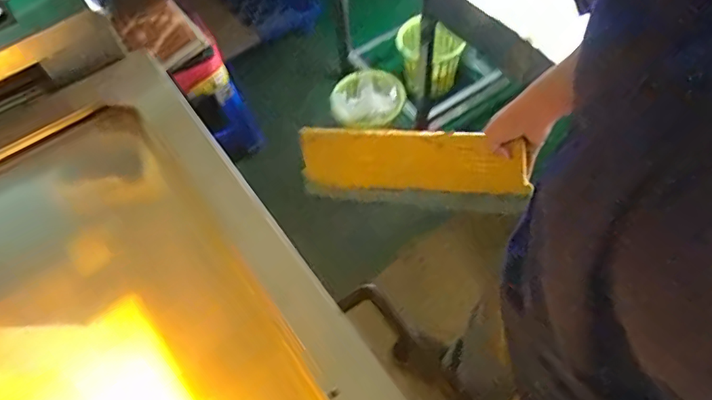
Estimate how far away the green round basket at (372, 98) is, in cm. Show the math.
Edge pixels: (329, 98), (407, 98)
Actual size ≈ 26.8 cm
Size in pixels = 407 - 329 = 78 px
Focal length ≈ 520 px
Depth = focal length · actual size / size in pixels = 520 · 26.8 / 78 = 178.7 cm
